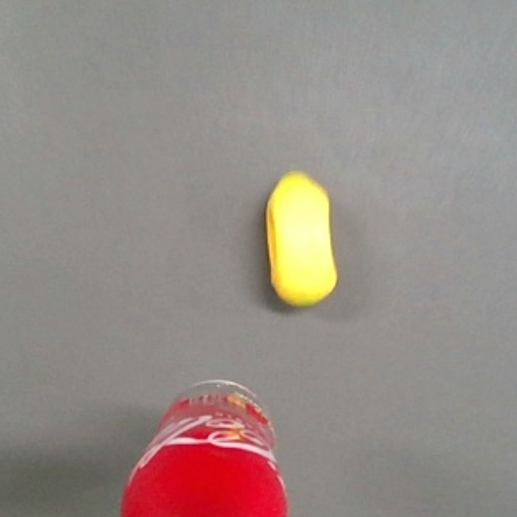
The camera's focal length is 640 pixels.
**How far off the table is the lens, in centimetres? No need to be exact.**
47

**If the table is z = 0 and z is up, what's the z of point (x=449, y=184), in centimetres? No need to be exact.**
0

